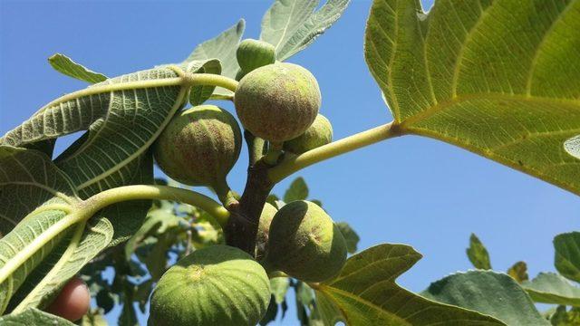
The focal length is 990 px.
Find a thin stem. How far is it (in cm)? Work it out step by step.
Pixel: (158, 194)
Edge pixels: (87, 199), (228, 212)
Apparent size = √((228 - 87)² + (212 - 199)²) = 142 px
Actual size ≈ 6.4 cm
Distance from the camera = focal length · actual size / apparent size = 990 · 6.4 / 142 = 44.6 cm
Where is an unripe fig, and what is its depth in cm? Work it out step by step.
Pixel: (277, 101)
Edge pixels: (236, 110), (319, 92)
Apparent size = √((319 - 236)² + (110 - 92)²) = 85 px
Actual size ≈ 3.8 cm
Distance from the camera = focal length · actual size / apparent size = 990 · 3.8 / 85 = 44.3 cm
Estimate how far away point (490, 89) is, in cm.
43.6
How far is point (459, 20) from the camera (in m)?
0.42
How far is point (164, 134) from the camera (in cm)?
46.5
